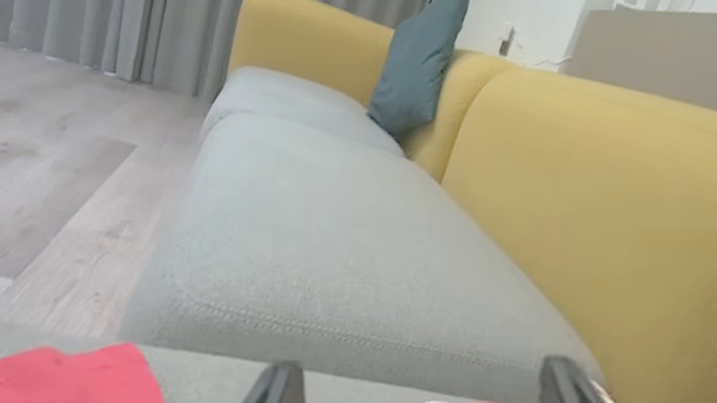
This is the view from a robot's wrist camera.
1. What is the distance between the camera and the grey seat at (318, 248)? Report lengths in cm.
Around 73.4 cm
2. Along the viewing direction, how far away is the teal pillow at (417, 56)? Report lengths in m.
Around 1.927 m
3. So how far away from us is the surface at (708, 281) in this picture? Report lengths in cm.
Around 66.3 cm
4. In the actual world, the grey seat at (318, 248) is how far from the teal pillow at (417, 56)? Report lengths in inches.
Around 51.4 in
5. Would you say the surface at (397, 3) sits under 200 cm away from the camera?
No
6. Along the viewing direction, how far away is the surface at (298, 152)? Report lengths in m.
Around 1.200 m
